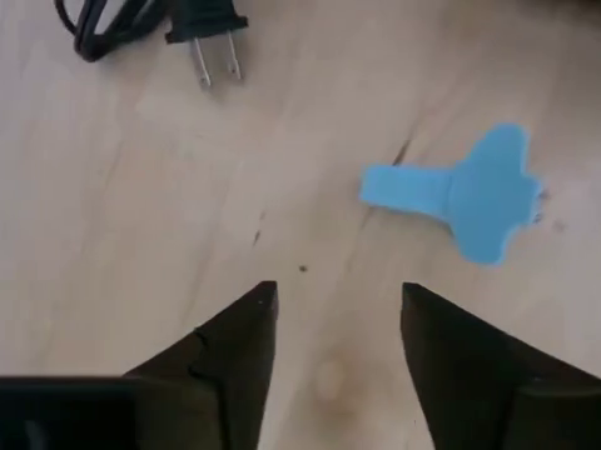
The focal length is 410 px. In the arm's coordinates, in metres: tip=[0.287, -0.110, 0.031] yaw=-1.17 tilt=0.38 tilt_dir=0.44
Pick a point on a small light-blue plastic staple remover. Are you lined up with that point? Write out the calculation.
Small light-blue plastic staple remover: at (465, 199)
Where the gripper would land: (328, 284)
Error right in the image ≈ 0.035 m
Error up in the image ≈ 0.027 m
Image right, in the arm's axes = (cos(yaw), sin(yaw)) = (cos(-1.17), sin(-1.17)) = (0.390, -0.921)
Image up, in the arm's axes = (-sin(yaw), cos(yaw)) = (0.921, 0.390)
Move = error right × image right + error up × image up = 0.035 × (0.390, -0.921) + 0.027 × (0.921, 0.390) = (0.039, -0.022) m
Goal = tip + move = (0.287, -0.110) + (0.039, -0.022) = (0.326, -0.132) m
Distance to move = √(0.039² + (-0.022)²) = 0.045 m
Lined up (within 0.02 m)? 0.045 ≥ 0.02, so no
